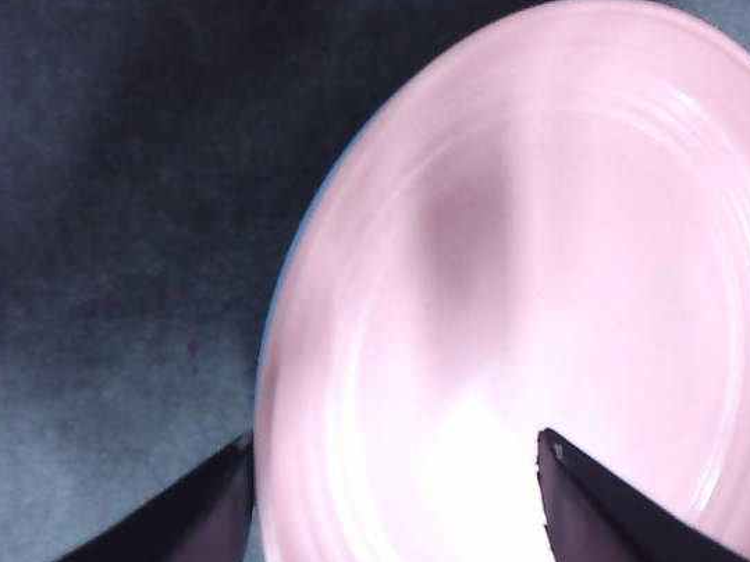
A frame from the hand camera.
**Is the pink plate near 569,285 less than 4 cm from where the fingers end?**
No

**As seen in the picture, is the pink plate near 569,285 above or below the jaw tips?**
Above

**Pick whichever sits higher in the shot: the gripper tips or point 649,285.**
Point 649,285

